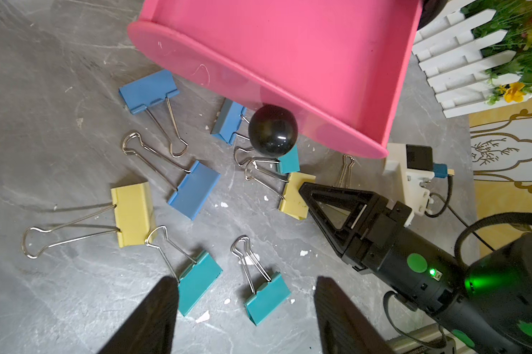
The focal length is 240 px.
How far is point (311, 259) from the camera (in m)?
0.312
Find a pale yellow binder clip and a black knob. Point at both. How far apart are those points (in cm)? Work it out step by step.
Pale yellow binder clip: pixel (132, 201), depth: about 21.3 cm
Black knob: pixel (273, 128), depth: about 13.8 cm
Gap across the image: about 12.7 cm
Depth gap = 21.3 - 13.8 = 7.5 cm
Straight-line distance = sqrt(gap across the image^2 + depth gap^2) = sqrt(12.7^2 + 7.5^2) = 14.7 cm
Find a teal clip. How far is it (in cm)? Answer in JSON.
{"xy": [204, 271], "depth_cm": 23.4}
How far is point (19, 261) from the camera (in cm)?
18.9
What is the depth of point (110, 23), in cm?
23.4
